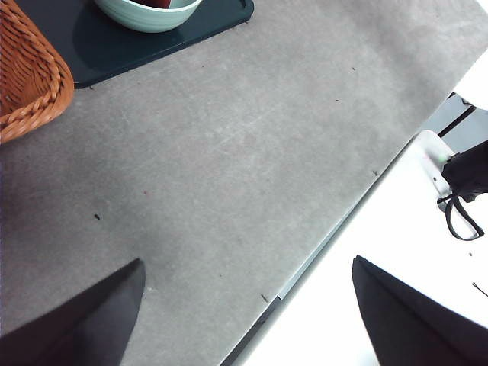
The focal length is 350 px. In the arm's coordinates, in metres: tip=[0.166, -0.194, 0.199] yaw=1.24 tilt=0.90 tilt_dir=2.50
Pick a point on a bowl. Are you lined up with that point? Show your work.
Bowl: pixel (138, 17)
Going straight down, the gripper lands at: (166, 321)
Gap right in the image: about -0.063 m
Gap up in the image: about 0.246 m
Image right, in the arm's axes = (cos(yaw), sin(yaw)) = (cos(1.24), sin(1.24)) = (0.325, 0.946)
Image up, in the arm's axes = (-sin(yaw), cos(yaw)) = (-0.946, 0.325)
Move = gap right * image right + gap up * image up = -0.063 * (0.325, 0.946) + 0.246 * (-0.946, 0.325) = (-0.253, 0.020) m
Target = tip + move = (0.166, -0.194) + (-0.253, 0.020) = (-0.087, -0.174) m
Distance to move = sqrt((-0.253)^2 + 0.020^2) = 0.254 m
Lined up (within 0.02 m)? 0.254 >= 0.02, so no
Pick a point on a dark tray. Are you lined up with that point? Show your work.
Dark tray: pixel (99, 49)
Going straight down, the gripper lands at: (166, 321)
Gap right in the image: about -0.094 m
Gap up in the image: about 0.237 m
Image right, in the arm's axes = (cos(yaw), sin(yaw)) = (cos(1.24), sin(1.24)) = (0.325, 0.946)
Image up, in the arm's axes = (-sin(yaw), cos(yaw)) = (-0.946, 0.325)
Move = gap right * image right + gap up * image up = -0.094 * (0.325, 0.946) + 0.237 * (-0.946, 0.325) = (-0.255, -0.012) m
Target = tip + move = (0.166, -0.194) + (-0.255, -0.012) = (-0.089, -0.206) m
Distance to move = sqrt((-0.255)^2 + (-0.012)^2) = 0.255 m
Lined up (within 0.02 m)? 0.255 >= 0.02, so no
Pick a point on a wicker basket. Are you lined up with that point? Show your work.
Wicker basket: pixel (36, 79)
Going straight down, the gripper lands at: (166, 321)
Gap right in the image: about -0.121 m
Gap up in the image: about 0.153 m
Image right, in the arm's axes = (cos(yaw), sin(yaw)) = (cos(1.24), sin(1.24)) = (0.325, 0.946)
Image up, in the arm's axes = (-sin(yaw), cos(yaw)) = (-0.946, 0.325)
Move = gap right * image right + gap up * image up = -0.121 * (0.325, 0.946) + 0.153 * (-0.946, 0.325) = (-0.184, -0.065) m
Target = tip + move = (0.166, -0.194) + (-0.184, -0.065) = (-0.018, -0.259) m
Distance to move = sqrt((-0.184)^2 + (-0.065)^2) = 0.195 m
Lined up (within 0.02 m)? 0.195 >= 0.02, so no
